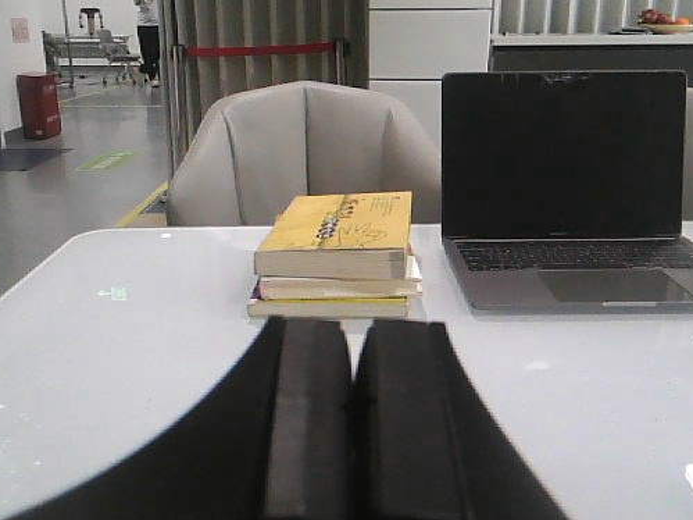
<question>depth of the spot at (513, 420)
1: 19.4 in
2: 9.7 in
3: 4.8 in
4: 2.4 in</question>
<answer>1: 19.4 in</answer>
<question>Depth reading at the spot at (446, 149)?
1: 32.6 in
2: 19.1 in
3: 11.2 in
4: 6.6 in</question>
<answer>1: 32.6 in</answer>
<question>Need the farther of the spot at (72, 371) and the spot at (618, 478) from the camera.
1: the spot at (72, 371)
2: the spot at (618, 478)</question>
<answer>1: the spot at (72, 371)</answer>
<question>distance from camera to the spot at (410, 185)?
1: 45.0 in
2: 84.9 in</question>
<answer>1: 45.0 in</answer>
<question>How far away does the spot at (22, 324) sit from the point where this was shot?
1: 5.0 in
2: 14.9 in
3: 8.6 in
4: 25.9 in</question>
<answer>4: 25.9 in</answer>
